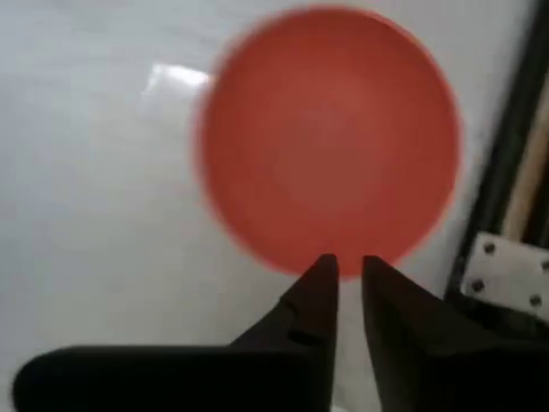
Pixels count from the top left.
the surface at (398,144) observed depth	244 millimeters.
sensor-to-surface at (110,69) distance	263 millimeters.
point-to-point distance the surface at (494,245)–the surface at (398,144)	108 millimeters.
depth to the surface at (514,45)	278 millimeters.
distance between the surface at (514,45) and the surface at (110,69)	306 millimeters.
